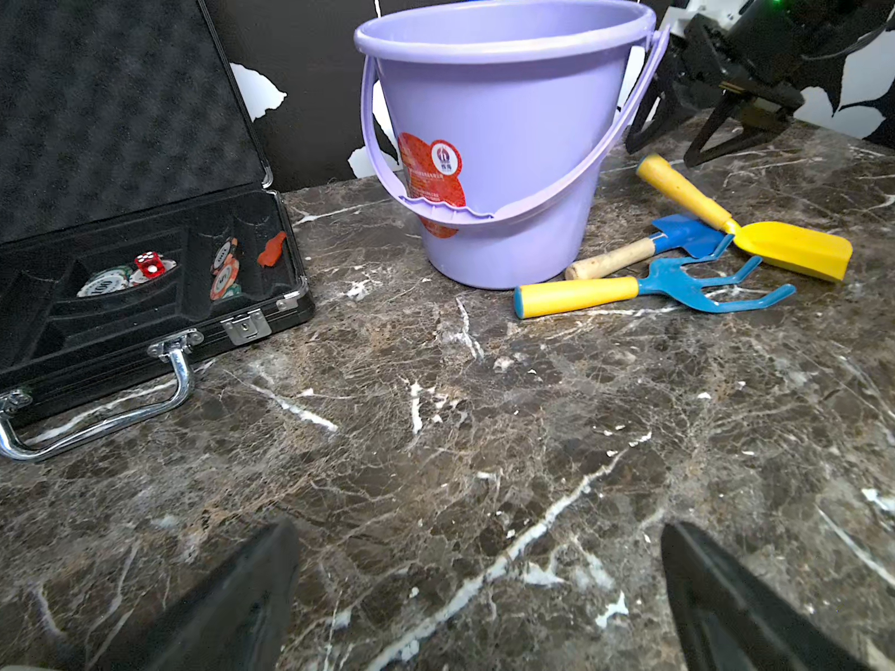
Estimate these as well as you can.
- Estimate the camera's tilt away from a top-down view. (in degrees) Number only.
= 46
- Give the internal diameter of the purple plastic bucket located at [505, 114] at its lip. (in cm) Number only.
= 19.0
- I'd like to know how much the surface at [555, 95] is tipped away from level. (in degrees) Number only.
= 82
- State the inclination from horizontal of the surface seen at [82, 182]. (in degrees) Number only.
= 76
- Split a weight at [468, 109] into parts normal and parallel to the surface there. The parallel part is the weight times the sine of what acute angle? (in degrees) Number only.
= 81
